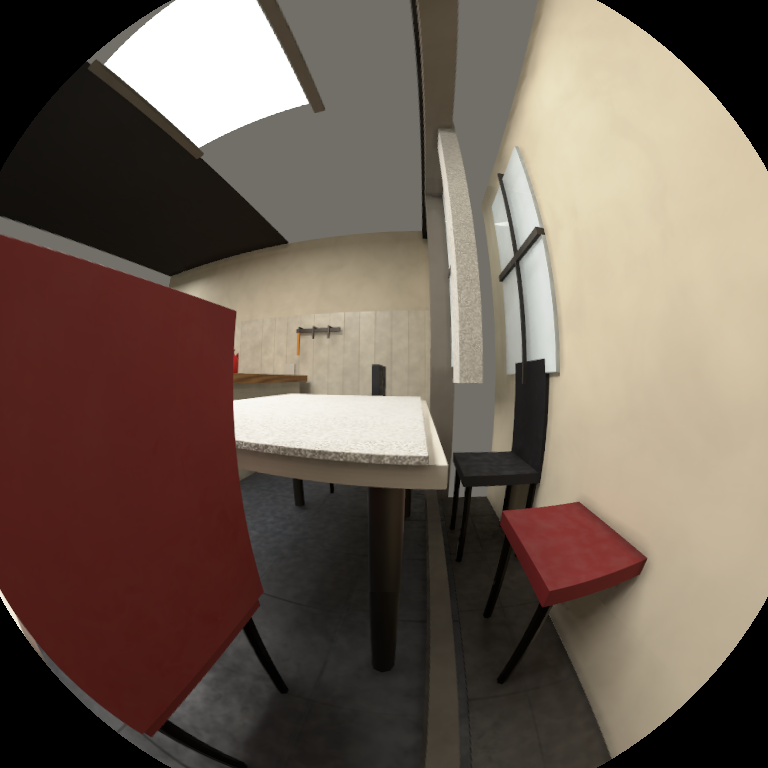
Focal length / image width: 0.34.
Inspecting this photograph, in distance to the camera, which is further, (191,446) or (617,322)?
(617,322)

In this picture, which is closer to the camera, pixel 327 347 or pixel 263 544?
pixel 263 544

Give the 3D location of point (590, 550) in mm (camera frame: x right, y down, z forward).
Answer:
(473, 382, 389)

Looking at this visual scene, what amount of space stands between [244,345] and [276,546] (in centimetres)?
306.8

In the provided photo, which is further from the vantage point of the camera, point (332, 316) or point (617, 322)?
point (332, 316)

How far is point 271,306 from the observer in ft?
11.103

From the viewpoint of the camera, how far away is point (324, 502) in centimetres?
169.1

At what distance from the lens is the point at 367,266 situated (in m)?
3.200

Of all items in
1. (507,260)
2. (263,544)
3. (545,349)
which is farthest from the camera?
(507,260)

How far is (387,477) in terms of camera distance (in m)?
0.377

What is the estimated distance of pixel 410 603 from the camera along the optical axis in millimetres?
775

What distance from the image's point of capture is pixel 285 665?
430mm

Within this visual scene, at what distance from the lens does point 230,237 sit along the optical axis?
9.504 ft

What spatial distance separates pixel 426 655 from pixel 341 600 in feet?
1.348

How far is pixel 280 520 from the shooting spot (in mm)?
1380

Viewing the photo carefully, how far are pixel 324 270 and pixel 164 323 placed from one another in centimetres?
345.1

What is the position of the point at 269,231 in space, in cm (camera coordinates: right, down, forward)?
(-154.6, -206.0, 293.4)

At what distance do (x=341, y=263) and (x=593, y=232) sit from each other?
125.46 inches

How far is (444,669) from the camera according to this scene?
382 mm

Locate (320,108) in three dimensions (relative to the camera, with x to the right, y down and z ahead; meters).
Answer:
(-0.458, -1.988, 1.122)

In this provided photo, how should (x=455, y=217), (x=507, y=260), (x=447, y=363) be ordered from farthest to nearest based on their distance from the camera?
(x=447, y=363)
(x=507, y=260)
(x=455, y=217)

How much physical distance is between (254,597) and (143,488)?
296 millimetres

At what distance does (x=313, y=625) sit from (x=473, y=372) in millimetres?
1156
